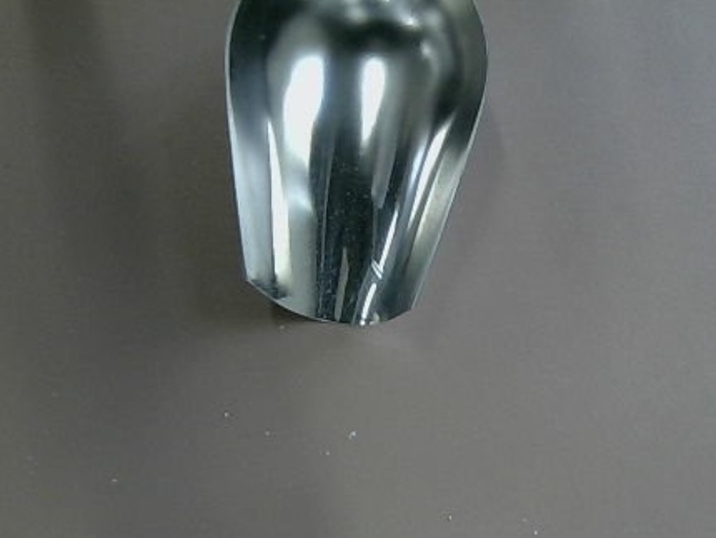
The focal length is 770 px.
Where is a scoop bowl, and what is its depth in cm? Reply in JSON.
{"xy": [355, 120], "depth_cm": 29.9}
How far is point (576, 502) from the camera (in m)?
0.33
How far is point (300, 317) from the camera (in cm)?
32.3
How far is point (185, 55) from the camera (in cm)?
32.2
